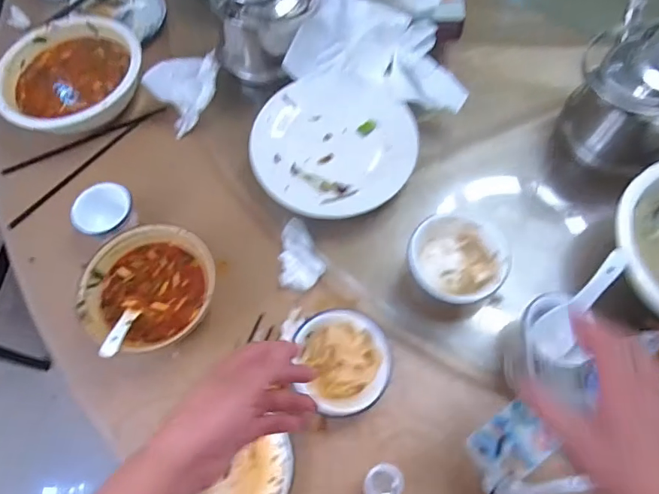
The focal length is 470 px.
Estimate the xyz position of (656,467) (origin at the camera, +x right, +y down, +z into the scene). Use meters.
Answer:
(0.226, 0.152, 0.331)

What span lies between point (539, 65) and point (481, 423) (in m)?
0.526

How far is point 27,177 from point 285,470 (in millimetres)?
563

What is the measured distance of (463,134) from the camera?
0.696 meters

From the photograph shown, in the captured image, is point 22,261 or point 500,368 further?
point 22,261

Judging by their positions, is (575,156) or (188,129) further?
(188,129)

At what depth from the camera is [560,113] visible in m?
0.655

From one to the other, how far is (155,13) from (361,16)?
1.294ft

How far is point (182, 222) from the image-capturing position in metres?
0.641

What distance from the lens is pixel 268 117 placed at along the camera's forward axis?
655mm

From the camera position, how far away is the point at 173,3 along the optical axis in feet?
2.689

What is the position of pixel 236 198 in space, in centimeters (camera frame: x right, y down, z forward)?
(-13.3, -7.0, 66.7)

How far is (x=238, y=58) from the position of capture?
697mm

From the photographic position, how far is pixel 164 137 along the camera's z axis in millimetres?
714

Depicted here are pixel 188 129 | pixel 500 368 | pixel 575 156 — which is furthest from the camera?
pixel 188 129

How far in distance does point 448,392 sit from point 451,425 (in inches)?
1.44

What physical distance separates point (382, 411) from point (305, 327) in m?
0.133

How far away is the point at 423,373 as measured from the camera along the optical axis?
22.14 inches

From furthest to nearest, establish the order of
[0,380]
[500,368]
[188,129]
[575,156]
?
[0,380] → [188,129] → [575,156] → [500,368]

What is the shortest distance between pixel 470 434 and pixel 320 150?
1.310ft

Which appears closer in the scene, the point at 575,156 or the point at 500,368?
the point at 500,368

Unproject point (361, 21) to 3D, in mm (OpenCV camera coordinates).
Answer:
(43, -306, 634)

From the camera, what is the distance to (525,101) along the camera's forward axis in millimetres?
681
